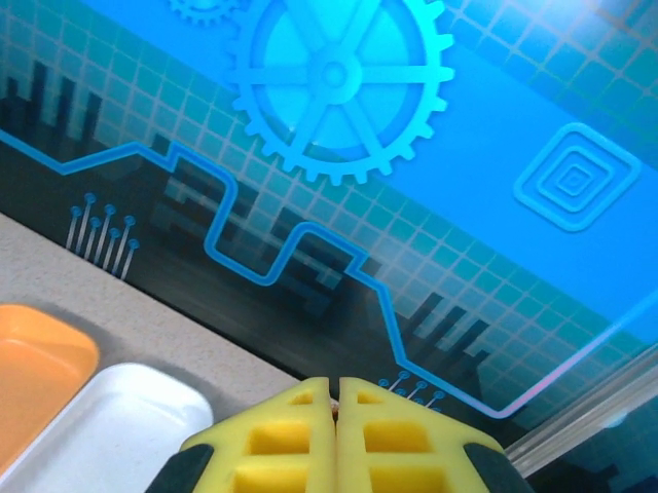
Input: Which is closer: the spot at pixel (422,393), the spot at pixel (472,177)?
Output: The spot at pixel (472,177)
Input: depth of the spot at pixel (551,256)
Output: Around 554mm
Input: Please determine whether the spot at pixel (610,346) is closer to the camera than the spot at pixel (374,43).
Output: No
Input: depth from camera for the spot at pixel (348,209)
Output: Around 587mm
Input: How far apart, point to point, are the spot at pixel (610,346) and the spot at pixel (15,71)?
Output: Around 967mm
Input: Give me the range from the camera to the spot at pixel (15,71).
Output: Around 583mm
